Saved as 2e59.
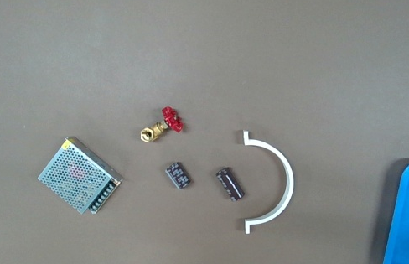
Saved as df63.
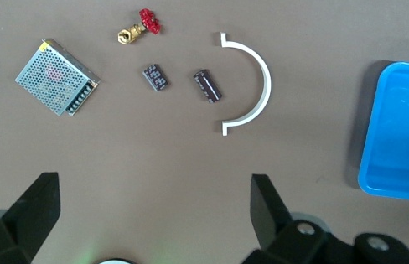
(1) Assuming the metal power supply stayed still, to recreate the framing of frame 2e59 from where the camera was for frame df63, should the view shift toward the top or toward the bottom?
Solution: toward the top
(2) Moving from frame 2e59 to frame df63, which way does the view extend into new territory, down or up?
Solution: down
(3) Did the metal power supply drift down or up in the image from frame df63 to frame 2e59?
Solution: down
